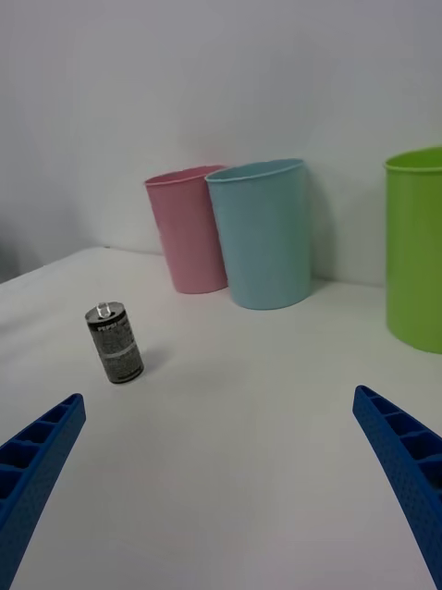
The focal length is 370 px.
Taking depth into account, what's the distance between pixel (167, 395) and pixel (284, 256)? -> 27.7 cm
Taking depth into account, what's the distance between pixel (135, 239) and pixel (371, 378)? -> 77.5 cm
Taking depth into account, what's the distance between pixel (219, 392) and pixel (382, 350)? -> 21.7 cm
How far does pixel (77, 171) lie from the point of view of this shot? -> 106.3 cm
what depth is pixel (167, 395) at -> 46.1 cm
